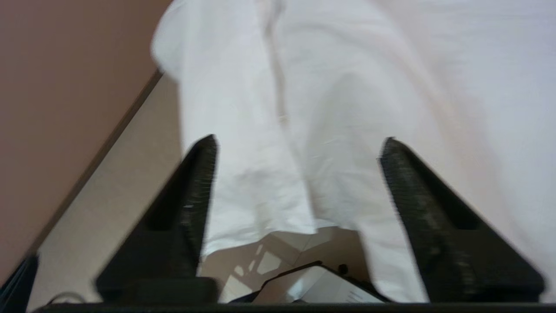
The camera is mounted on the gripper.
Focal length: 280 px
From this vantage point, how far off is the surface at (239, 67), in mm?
392 mm
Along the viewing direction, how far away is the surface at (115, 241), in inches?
51.1 in
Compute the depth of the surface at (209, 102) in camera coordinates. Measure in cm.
41.2 cm
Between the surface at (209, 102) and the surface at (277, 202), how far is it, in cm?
17.7 cm
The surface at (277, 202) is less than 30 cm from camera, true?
Nope
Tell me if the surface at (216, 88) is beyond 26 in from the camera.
Nope
